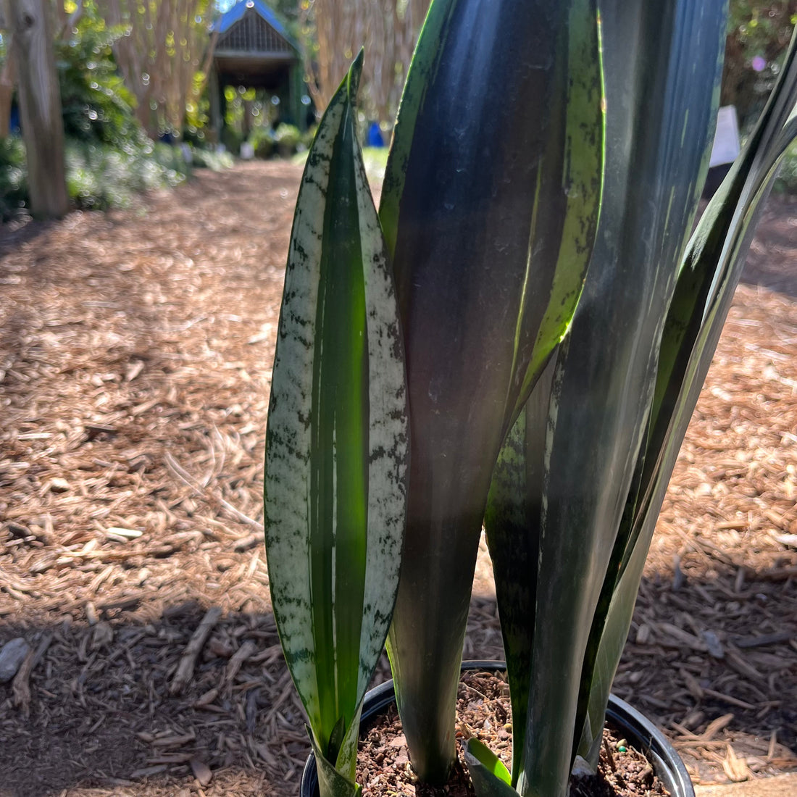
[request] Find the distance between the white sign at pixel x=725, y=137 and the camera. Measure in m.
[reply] about 2.354 m
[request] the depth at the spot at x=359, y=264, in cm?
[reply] about 148.8 cm
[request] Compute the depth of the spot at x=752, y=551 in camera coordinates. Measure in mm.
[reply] about 2874 mm
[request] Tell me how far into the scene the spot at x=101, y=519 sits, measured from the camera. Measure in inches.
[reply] about 117.3 in
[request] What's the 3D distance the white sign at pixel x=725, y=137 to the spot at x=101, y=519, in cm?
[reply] about 186.8 cm
